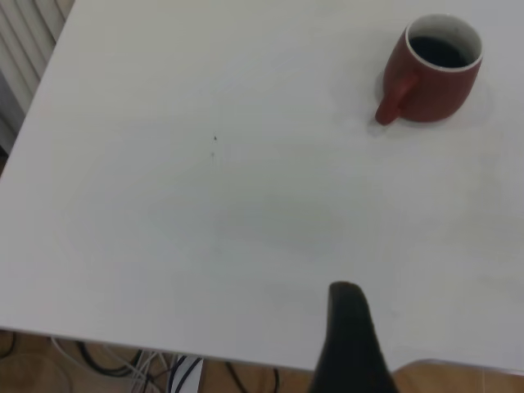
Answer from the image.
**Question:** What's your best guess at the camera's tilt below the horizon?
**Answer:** 64°

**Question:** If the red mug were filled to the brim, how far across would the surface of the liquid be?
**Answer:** 3.1 inches

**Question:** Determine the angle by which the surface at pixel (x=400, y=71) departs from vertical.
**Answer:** 15°

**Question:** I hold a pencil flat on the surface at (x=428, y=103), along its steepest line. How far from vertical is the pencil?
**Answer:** 1°

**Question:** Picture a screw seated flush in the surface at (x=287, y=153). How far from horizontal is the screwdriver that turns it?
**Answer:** 90°

